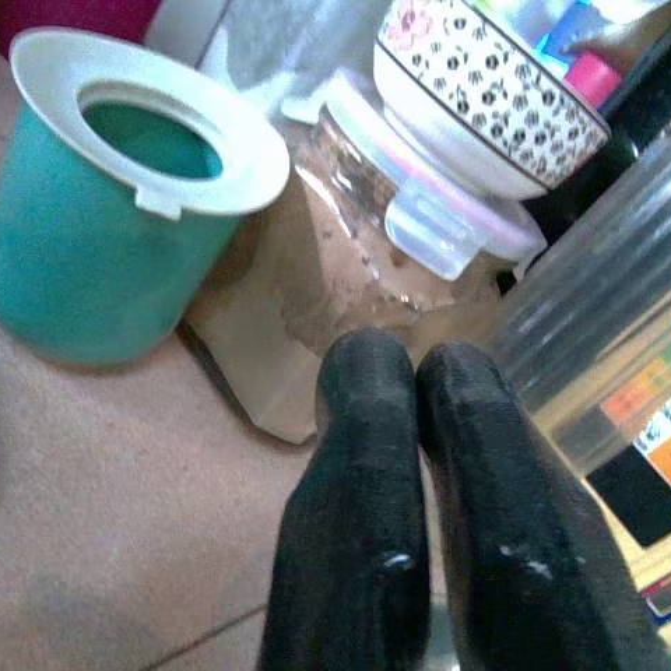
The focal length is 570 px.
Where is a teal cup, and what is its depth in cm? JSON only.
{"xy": [87, 245], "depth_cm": 18.2}
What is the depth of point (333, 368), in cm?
9.1
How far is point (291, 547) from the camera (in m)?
0.060
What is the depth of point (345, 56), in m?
0.227
